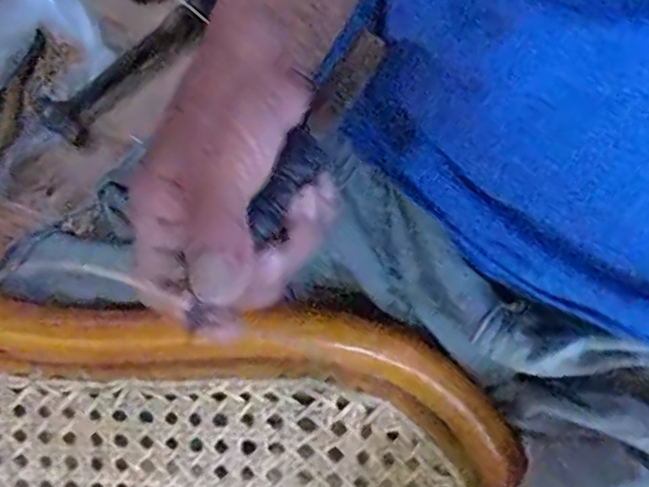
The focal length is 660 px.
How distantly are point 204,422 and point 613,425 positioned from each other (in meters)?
0.187

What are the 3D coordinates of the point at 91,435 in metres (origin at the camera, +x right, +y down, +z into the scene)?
(-0.120, 0.099, 0.332)

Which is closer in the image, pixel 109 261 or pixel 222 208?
pixel 222 208

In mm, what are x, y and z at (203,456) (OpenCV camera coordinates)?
(-62, 108, 330)

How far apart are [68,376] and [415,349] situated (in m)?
0.177

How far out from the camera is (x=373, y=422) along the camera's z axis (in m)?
0.325

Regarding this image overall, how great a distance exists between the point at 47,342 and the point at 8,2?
331 mm

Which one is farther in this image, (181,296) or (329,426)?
(329,426)

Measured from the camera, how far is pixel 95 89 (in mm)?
522

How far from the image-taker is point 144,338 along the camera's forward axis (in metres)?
0.327

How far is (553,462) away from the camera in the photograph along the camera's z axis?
0.303m

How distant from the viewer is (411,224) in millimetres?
332

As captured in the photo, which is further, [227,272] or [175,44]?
[175,44]

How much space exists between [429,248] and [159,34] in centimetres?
33.7

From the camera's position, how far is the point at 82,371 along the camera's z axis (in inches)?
13.02

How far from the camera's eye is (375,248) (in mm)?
342

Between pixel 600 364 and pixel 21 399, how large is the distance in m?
0.279

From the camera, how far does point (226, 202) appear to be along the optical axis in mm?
259

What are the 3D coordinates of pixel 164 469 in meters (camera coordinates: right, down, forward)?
(-0.082, 0.115, 0.331)

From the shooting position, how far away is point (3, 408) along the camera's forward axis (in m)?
0.330

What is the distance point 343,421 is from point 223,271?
4.76 inches

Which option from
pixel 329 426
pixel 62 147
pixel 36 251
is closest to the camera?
pixel 329 426

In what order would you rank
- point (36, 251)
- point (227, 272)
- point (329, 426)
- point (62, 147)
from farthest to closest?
point (62, 147) → point (36, 251) → point (329, 426) → point (227, 272)
